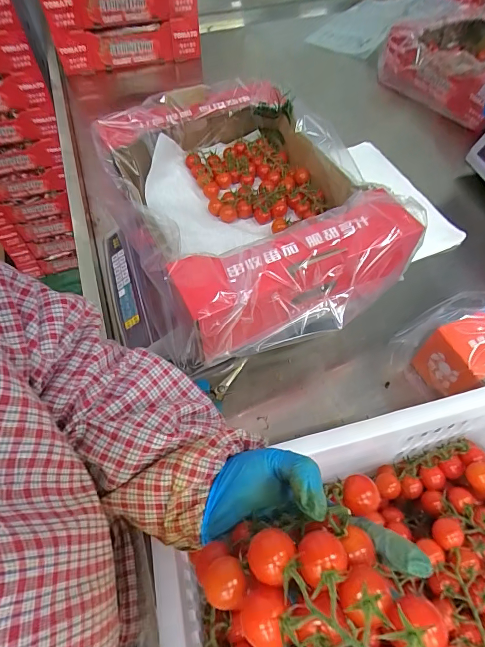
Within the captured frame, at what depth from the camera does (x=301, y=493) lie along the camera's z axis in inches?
8.79

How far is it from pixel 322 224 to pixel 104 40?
41.54 inches

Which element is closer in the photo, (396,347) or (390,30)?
(396,347)

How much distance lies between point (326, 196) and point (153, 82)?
0.80m

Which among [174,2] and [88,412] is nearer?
[88,412]

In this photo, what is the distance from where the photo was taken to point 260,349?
0.42m

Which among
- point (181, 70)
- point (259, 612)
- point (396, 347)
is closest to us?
point (259, 612)

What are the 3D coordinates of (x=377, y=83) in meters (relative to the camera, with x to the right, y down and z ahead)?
(0.383, -0.679, 1.066)

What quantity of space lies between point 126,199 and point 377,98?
913 millimetres

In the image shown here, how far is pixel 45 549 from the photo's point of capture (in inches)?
6.72

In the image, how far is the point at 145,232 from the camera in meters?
0.48

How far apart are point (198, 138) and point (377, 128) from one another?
690 millimetres

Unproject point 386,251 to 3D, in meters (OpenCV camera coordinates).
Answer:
(0.163, -0.082, 0.428)

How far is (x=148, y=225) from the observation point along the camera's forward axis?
0.48 metres

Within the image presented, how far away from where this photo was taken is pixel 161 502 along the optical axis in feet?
0.86

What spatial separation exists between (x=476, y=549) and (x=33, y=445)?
389 millimetres

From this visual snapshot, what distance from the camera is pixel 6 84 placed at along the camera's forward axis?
3.503 ft

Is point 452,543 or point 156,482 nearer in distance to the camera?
point 156,482

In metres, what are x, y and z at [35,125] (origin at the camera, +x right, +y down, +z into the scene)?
(-0.642, -0.614, 1.168)

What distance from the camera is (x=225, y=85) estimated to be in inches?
22.88

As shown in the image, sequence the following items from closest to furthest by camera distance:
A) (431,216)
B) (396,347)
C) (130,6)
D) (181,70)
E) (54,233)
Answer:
1. (396,347)
2. (431,216)
3. (130,6)
4. (181,70)
5. (54,233)

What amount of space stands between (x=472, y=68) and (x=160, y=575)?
111.4 cm

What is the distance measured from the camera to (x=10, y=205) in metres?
1.36
